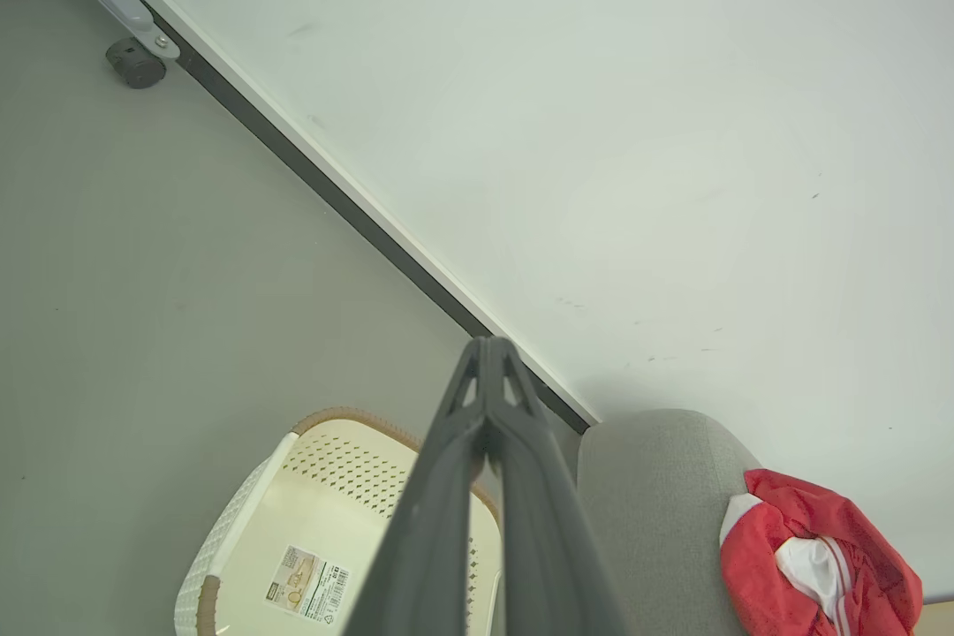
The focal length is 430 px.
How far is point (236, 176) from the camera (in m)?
0.603
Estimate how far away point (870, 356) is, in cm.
70.7
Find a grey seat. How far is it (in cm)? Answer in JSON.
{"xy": [664, 462], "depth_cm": 64.3}
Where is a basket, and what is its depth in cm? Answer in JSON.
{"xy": [288, 550], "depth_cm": 46.4}
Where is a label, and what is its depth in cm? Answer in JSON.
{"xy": [311, 579], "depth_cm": 46.8}
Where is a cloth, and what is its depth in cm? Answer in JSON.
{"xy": [818, 577], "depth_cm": 49.0}
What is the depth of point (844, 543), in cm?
51.3
